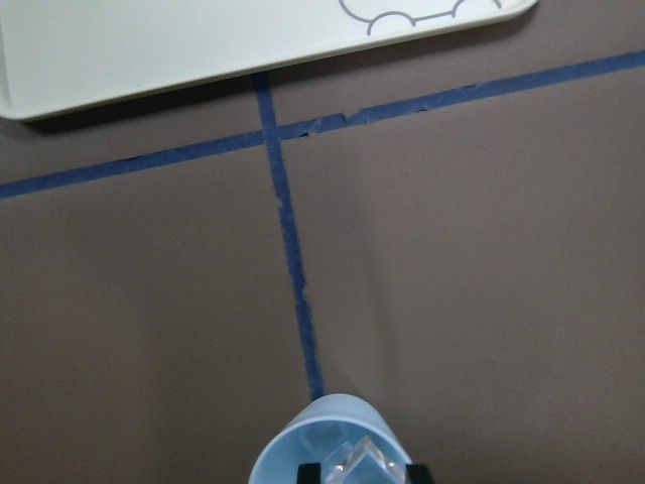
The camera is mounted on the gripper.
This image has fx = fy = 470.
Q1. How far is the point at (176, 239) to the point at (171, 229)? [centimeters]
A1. 0.7 cm

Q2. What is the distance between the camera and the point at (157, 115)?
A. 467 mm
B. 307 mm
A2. B

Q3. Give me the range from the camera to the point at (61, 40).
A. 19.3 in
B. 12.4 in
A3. B

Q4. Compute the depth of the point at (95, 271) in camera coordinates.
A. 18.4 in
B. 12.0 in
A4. B

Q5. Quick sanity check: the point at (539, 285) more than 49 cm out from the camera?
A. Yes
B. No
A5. B

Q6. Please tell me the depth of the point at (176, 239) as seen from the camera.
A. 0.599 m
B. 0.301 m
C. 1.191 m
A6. B

